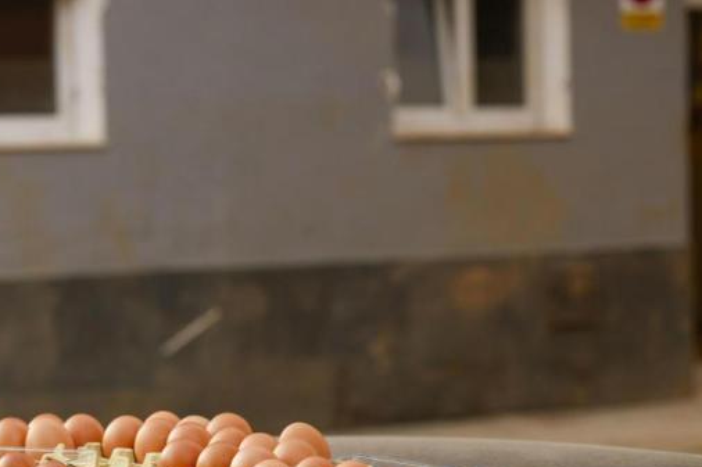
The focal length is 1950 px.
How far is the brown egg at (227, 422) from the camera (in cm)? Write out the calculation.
Edge pixels: (206, 428), (252, 426)
Physical span ~ 6.8 cm
Span in pixels = sqrt((252 - 206)**2 + (428 - 426)**2) = 46 px
Distance from the camera = focal length * physical span / span in pixels = 1950 * 6.8 / 46 = 288.3 cm
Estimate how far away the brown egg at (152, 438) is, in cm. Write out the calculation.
Edge pixels: (163, 416), (140, 462)
Physical span ~ 7.4 cm
Span in pixels = sqrt((163 - 140)**2 + (462 - 416)**2) = 51 px
Distance from the camera = focal length * physical span / span in pixels = 1950 * 7.4 / 51 = 282.9 cm
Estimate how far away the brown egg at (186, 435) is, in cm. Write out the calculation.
Edge pixels: (169, 433), (210, 437)
Physical span ~ 5.8 cm
Span in pixels = sqrt((210 - 169)**2 + (437 - 433)**2) = 41 px
Distance from the camera = focal length * physical span / span in pixels = 1950 * 5.8 / 41 = 275.9 cm
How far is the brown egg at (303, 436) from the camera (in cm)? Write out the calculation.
Edge pixels: (281, 431), (331, 453)
Physical span ~ 7.6 cm
Span in pixels = sqrt((331 - 281)**2 + (453 - 431)**2) = 55 px
Distance from the camera = focal length * physical span / span in pixels = 1950 * 7.6 / 55 = 269.5 cm
